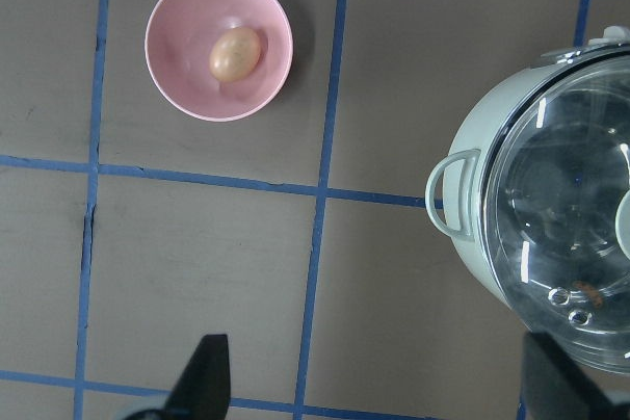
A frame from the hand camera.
Getting the TCP in line with the egg at pixel (x=234, y=54) takes 10.9 cm to the left and 13.7 cm up.
For the fingertips to be even with the lid at pixel (x=582, y=212), the arm must advance 28.4 cm.
To center on the lid at pixel (x=582, y=212), the arm must translate right.
For the fingertips to be even with the egg at pixel (x=234, y=54), the arm must advance 31.3 cm.
